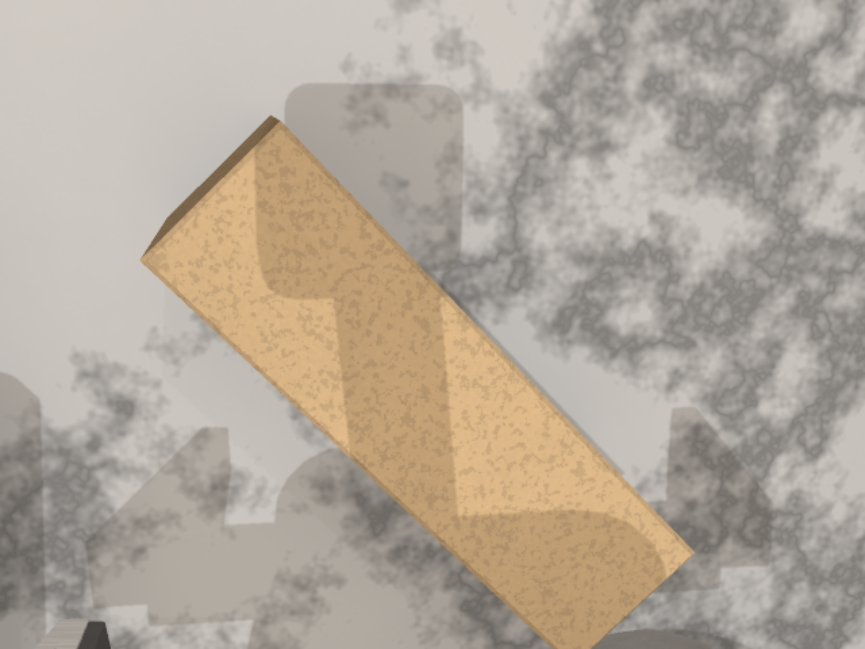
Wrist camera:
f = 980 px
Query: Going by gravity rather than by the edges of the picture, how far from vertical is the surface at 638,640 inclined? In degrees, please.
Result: 10°
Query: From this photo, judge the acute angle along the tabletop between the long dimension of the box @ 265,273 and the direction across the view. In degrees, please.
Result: 47°
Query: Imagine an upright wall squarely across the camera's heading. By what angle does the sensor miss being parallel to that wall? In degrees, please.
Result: 73°
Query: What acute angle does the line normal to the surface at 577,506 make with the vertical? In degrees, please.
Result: 0°
